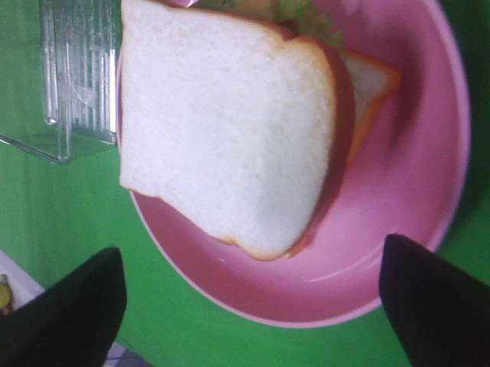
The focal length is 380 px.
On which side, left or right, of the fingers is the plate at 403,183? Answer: Right
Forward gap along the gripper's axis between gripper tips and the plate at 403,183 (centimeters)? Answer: About 6.6 centimeters
